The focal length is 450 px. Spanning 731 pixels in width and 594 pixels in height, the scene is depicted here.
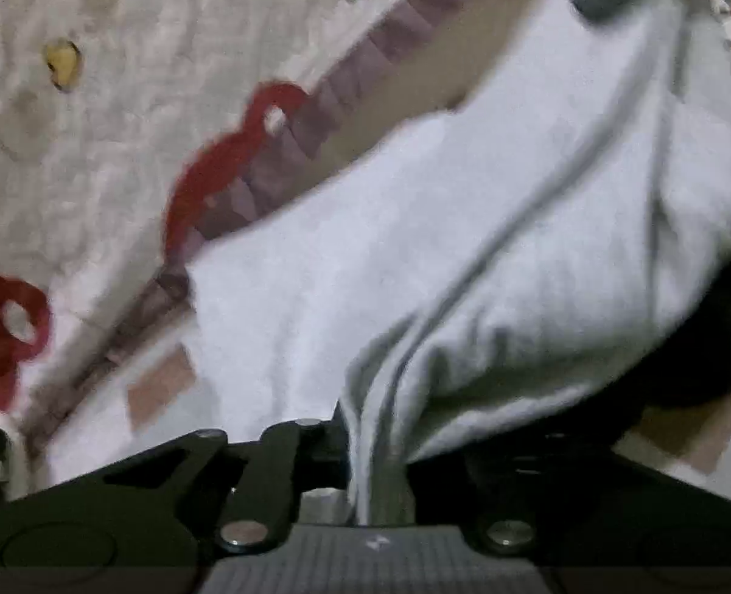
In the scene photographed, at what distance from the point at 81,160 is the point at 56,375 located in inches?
7.93

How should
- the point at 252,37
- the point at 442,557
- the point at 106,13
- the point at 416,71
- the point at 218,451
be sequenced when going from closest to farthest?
the point at 442,557, the point at 218,451, the point at 106,13, the point at 252,37, the point at 416,71

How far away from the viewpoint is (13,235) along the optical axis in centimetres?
30.4

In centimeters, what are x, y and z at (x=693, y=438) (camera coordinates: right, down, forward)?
(12.5, 5.4, 13.4)

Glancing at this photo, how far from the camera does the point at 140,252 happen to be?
36.7cm

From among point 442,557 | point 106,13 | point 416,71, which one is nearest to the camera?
point 442,557

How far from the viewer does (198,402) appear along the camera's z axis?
11.42 inches

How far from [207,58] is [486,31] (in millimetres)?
318

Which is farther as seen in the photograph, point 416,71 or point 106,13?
point 416,71

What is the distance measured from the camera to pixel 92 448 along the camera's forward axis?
30.9 cm

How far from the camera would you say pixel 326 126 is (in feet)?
1.352

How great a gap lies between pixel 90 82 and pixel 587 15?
0.365 m

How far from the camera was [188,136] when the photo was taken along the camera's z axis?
35.3 cm

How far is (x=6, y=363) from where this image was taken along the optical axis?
0.334 m

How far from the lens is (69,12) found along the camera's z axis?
260 mm

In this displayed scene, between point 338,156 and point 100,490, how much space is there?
0.402m

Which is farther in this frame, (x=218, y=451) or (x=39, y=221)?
(x=39, y=221)

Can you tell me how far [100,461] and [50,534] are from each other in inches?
11.82

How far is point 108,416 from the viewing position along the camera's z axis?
331 millimetres

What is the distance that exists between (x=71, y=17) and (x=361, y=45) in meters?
0.272

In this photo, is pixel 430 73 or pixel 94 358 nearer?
pixel 94 358

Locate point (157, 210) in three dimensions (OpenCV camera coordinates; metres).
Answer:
(-0.181, -0.075, 0.362)

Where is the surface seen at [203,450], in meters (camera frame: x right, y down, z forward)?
(-0.033, 0.031, 0.085)
